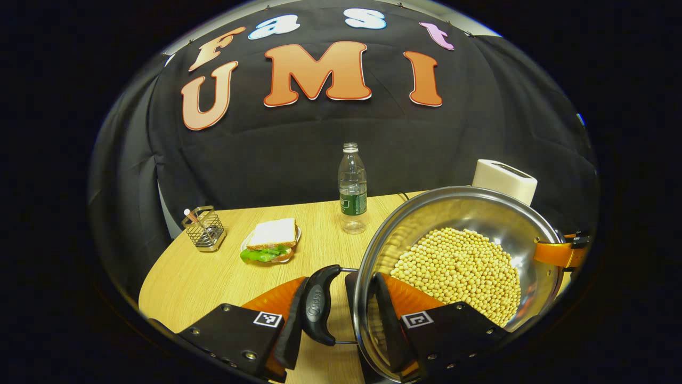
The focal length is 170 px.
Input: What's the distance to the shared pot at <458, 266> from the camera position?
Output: 13.7 cm, roughly.
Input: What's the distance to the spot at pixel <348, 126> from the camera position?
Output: 51.0 cm, roughly.
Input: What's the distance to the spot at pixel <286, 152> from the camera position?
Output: 54.3 cm, roughly.
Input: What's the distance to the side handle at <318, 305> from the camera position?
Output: 8.4 cm, roughly.
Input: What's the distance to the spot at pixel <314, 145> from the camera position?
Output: 54.0 cm, roughly.
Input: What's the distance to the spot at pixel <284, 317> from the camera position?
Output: 6.3 cm, roughly.
